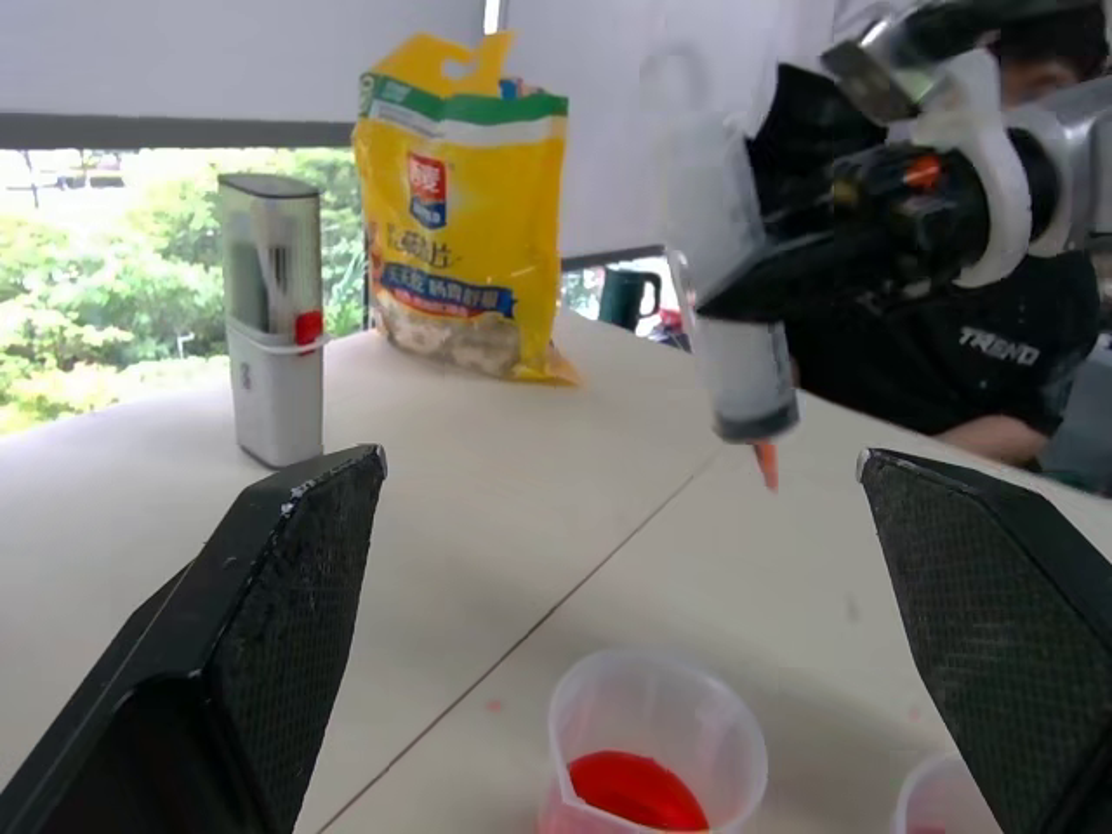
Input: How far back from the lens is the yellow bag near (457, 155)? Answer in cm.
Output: 55.0 cm
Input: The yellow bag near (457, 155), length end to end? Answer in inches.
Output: 10.7 in
